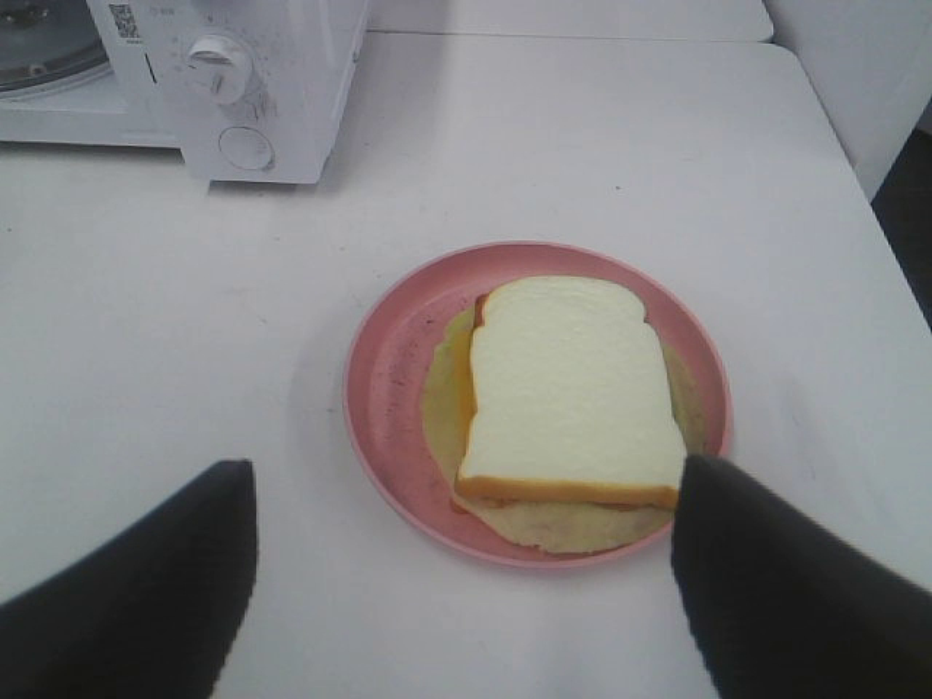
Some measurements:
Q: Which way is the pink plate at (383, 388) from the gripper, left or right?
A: left
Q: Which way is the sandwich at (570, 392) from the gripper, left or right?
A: right
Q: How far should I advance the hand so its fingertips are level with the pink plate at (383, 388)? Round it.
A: 28 cm
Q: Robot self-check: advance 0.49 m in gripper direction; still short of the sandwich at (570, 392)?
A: nope
